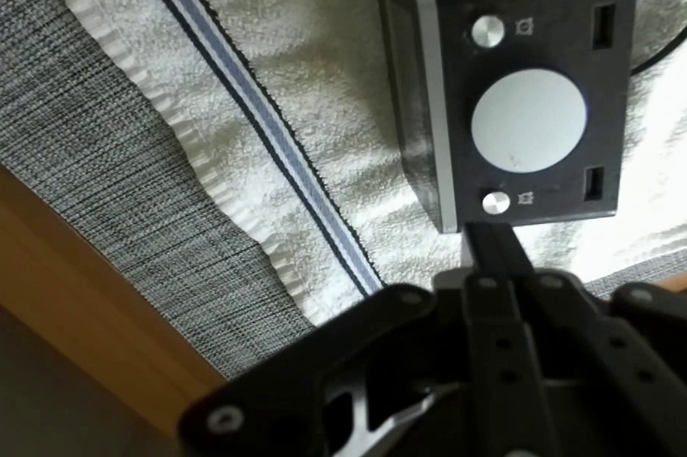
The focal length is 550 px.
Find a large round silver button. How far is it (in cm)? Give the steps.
Position in the image: (529, 120)
Edges: (476, 146), (581, 94)
Size in the image = sqrt((581 - 476)^2 + (146 - 94)^2) = 117 px
Real size: about 3.9 cm
Depth = focal length * real size / size in the image = 550 * 3.9 / 117 = 18.3 cm
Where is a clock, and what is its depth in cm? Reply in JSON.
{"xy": [515, 60], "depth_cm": 17.8}
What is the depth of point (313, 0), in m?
0.232
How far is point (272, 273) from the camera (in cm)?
31.5
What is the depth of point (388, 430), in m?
0.112
